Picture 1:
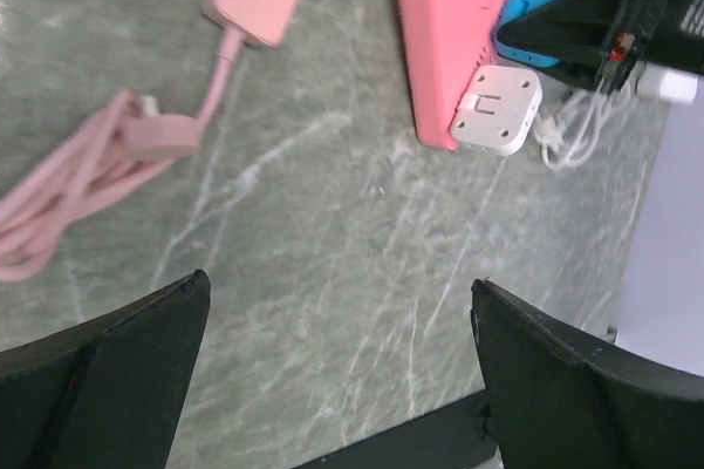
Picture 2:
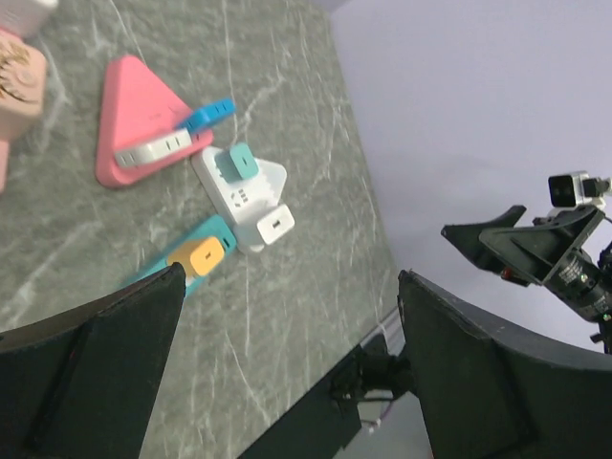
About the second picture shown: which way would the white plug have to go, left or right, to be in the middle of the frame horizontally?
right
